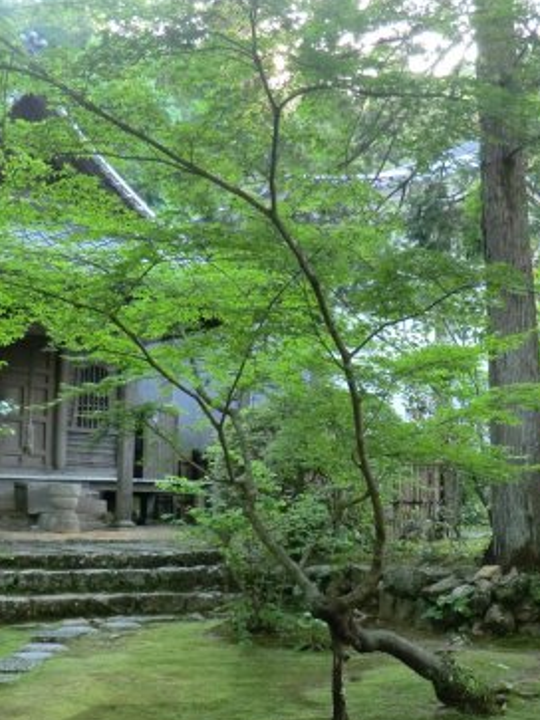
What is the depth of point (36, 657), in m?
8.242
